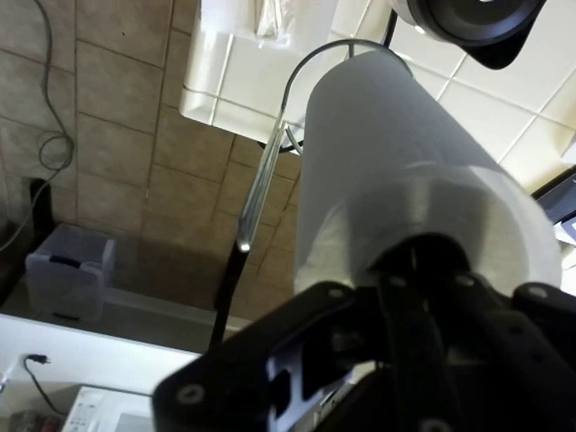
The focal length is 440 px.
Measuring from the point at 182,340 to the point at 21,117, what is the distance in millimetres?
1290

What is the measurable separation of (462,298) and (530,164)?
0.688 m

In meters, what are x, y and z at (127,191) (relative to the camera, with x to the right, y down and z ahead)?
(-0.717, -0.112, 2.049)

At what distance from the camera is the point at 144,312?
97.06 inches

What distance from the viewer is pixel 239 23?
23.24 inches

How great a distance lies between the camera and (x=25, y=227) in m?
2.243

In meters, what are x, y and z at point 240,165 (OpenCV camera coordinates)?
(-0.196, -0.215, 1.887)

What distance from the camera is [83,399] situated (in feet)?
4.895

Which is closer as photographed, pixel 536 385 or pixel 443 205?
pixel 536 385

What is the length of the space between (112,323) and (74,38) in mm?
1416

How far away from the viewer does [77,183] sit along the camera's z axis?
6.713 ft

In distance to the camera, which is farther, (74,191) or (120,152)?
(74,191)

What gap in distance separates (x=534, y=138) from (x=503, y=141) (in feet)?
0.157

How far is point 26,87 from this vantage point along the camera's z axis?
1759mm

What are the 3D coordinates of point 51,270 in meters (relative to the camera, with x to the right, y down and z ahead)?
(-1.050, 0.245, 2.060)

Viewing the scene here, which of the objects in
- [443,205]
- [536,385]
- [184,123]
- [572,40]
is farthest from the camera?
[184,123]

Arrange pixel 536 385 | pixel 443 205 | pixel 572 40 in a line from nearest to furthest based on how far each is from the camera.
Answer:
pixel 536 385 < pixel 443 205 < pixel 572 40

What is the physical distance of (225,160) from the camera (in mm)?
1881

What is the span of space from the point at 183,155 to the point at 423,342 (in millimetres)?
1875

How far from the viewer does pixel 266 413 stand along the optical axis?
8.8 centimetres

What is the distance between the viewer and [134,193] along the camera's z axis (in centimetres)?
205.5

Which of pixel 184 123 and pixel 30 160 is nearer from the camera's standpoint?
pixel 184 123

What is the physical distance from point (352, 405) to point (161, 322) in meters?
2.518
